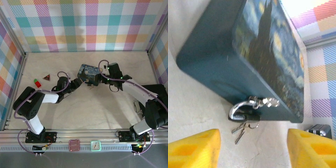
As shown by the wrist cam, the gripper reaches the key at column 239, row 137 in aim by moving down.
The side-to-side move that centers the gripper on the padlock at column 244, row 115 is 1.0cm to the left.
The blue starry-night tin at column 223, row 66 lies ahead of the gripper tips, along the gripper axis, by 3.6cm.
